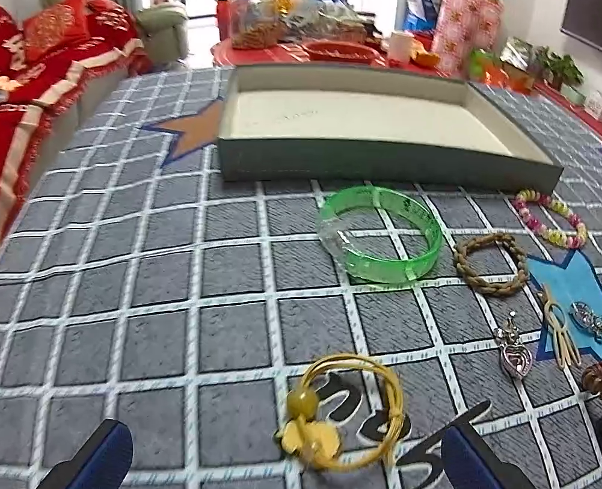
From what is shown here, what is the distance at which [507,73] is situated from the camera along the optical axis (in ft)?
6.634

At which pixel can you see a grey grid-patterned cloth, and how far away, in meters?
[186,326], 0.172 meters

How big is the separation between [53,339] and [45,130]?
3.495 ft

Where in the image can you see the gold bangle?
(351, 414)

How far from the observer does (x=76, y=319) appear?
173 millimetres

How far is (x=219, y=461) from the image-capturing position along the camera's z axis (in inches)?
4.89

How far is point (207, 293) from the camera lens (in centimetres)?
18.7

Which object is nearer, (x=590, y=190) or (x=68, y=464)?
(x=68, y=464)

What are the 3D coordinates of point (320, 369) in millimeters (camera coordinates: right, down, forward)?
(8, 52, 151)

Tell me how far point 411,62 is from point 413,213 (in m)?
1.053

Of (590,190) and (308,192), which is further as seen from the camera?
(590,190)

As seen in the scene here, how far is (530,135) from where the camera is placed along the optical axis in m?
0.315

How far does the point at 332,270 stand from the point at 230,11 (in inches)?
54.52

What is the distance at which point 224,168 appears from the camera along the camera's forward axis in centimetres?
25.6

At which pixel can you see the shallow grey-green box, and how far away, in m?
[378, 128], 0.340 m

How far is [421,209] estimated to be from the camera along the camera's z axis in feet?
0.758

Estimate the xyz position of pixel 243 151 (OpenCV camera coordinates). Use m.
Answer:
(-0.038, -0.065, 0.248)

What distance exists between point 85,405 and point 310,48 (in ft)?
3.026

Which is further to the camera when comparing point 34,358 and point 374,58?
point 374,58

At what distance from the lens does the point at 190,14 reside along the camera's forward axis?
12.665 ft
